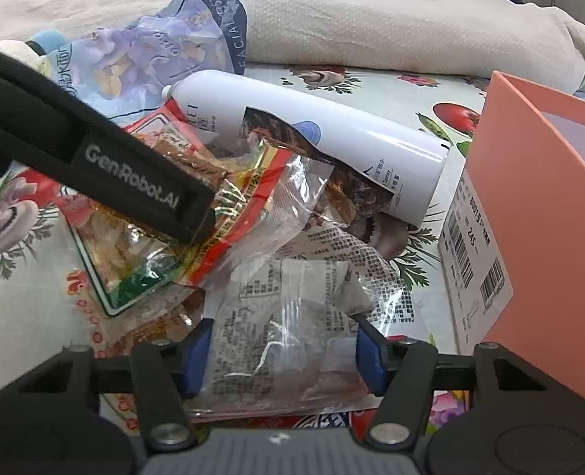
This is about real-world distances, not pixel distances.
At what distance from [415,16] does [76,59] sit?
40.9 centimetres

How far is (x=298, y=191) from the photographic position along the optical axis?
182mm

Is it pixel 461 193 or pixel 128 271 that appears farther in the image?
pixel 461 193

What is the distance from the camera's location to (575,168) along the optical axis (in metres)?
0.09

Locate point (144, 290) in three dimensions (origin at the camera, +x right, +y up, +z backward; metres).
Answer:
(-0.068, -0.024, -0.162)

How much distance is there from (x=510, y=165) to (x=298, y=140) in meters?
0.12

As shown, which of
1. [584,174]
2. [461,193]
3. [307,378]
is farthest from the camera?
[461,193]

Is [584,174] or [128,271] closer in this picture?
[584,174]

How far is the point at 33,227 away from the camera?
0.21m

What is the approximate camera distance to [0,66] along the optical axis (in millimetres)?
59

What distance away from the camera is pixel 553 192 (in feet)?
0.34

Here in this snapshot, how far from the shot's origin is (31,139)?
7.1cm

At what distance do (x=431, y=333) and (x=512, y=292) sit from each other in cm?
6.3

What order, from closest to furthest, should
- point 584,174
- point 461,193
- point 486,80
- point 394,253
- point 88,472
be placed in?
point 88,472 < point 584,174 < point 461,193 < point 394,253 < point 486,80

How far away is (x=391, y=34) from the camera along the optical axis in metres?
0.41

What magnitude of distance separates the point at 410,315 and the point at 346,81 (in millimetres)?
317

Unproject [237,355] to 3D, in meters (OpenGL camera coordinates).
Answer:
(-0.018, -0.040, -0.121)

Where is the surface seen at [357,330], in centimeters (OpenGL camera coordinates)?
(2.3, -3.3, -12.9)

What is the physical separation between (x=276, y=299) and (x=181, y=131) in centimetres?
14.4

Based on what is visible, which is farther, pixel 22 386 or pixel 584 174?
pixel 584 174

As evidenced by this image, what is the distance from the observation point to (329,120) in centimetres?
22.7

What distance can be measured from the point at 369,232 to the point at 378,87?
9.27 inches

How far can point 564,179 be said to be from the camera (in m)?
0.10
